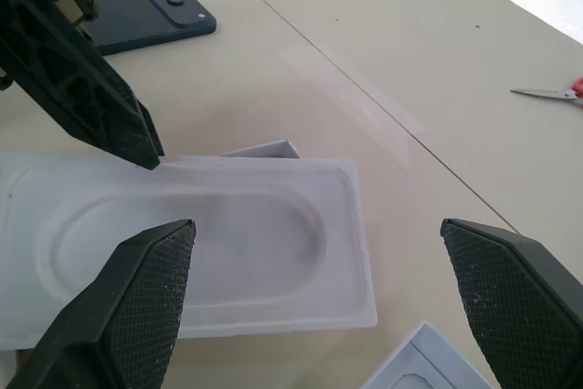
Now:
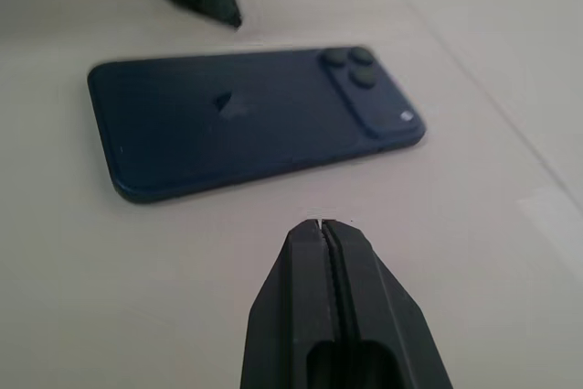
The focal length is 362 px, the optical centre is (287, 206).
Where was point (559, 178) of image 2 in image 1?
[313, 40]
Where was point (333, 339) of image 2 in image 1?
on the gripper
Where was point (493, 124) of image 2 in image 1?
[272, 17]
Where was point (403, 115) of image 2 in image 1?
[200, 15]
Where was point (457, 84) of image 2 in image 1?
out of view
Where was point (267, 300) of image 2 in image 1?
on the gripper
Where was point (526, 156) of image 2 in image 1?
[292, 32]
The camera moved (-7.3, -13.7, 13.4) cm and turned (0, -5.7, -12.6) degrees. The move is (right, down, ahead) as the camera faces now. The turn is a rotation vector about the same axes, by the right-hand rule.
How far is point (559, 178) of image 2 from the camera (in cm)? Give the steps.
Same point in image 1: (313, 40)
Lens distortion: small
Corrected for the turn = (313, 40) rotated by (0, 5.7, 12.6) degrees = (386, 51)
Shift in x = 386 − 559 = -173 px
Pixels from centre = 386 − 287 = 99 px
Depth = (focal length × move right − pixels from centre × move ahead) / shift = (362 × (-7.3) − 99 × 13.4) / (-173) = (-2642.6 − 1326.6) / (-173) = -3969.2 / (-173) = 22.9 cm
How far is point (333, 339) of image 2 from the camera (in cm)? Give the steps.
Same point in image 1: it moves with the camera, so can't triangulate
Estimated depth ≈ 5.7 cm
